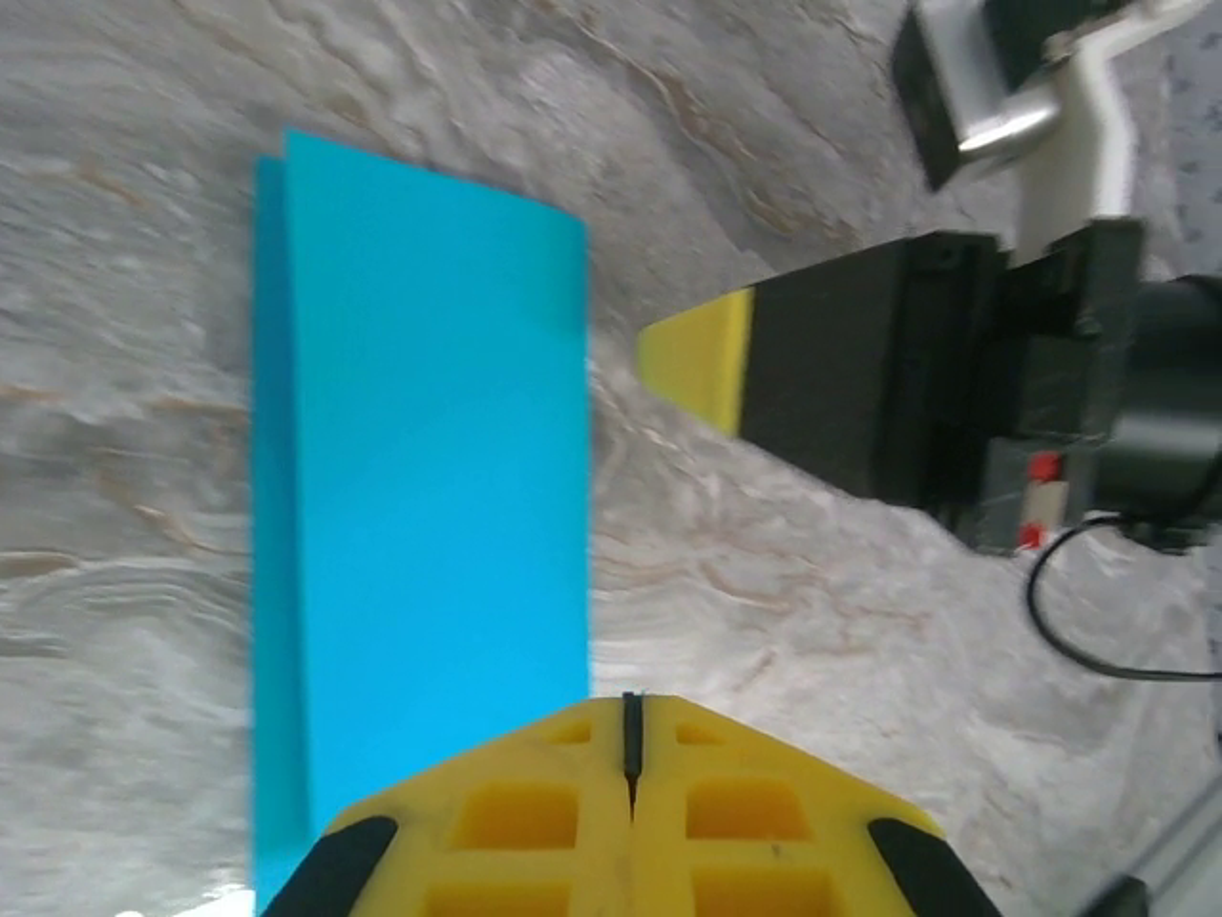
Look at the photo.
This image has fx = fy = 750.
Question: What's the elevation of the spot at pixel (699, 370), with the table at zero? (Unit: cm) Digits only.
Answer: 6.3

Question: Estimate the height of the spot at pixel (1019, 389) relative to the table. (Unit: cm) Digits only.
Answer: 12.8

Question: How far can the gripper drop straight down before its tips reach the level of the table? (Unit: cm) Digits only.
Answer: 12.4

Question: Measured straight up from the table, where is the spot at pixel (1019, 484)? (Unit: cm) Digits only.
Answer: 12.7

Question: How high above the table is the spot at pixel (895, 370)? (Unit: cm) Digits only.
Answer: 9.8

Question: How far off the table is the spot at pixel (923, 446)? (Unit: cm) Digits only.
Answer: 9.9

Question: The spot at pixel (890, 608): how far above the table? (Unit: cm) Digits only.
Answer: 0.0

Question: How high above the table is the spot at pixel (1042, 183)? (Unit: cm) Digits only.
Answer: 11.6

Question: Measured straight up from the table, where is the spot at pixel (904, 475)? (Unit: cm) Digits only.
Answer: 9.6

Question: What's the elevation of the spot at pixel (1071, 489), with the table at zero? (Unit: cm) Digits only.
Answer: 13.2

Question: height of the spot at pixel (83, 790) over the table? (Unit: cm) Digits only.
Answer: 0.0

